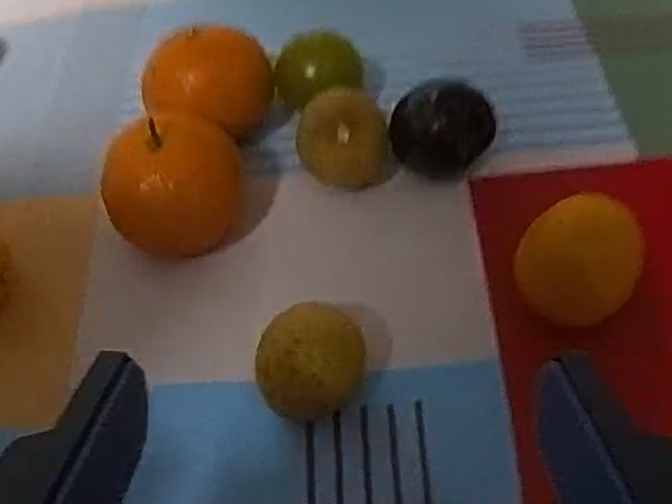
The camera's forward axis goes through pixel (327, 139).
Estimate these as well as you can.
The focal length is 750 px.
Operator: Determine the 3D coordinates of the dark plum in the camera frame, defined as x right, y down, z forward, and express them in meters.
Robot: (0.028, -0.009, 0.204)
